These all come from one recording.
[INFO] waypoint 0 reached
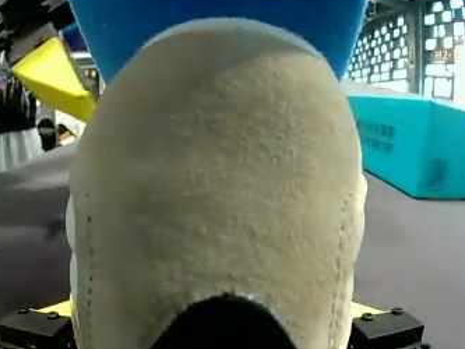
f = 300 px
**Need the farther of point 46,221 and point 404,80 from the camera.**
Point 404,80

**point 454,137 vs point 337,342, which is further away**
Point 454,137

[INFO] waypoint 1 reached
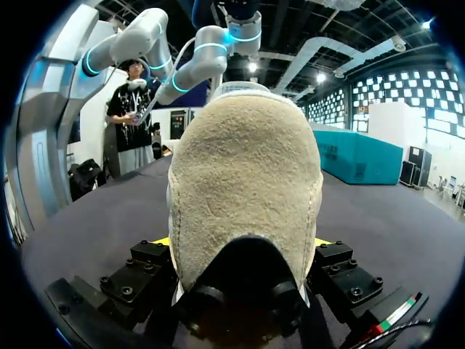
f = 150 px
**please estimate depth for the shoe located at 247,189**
2.1 inches

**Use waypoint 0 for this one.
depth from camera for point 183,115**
2.1 inches

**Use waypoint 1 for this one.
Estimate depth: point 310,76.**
195.3 inches

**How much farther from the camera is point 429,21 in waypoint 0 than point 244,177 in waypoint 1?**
180.8 inches

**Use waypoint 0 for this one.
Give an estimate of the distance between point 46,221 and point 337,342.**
10.3 inches

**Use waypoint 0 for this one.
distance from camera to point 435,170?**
14.0 inches

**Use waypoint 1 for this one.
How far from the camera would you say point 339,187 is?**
12.7 inches

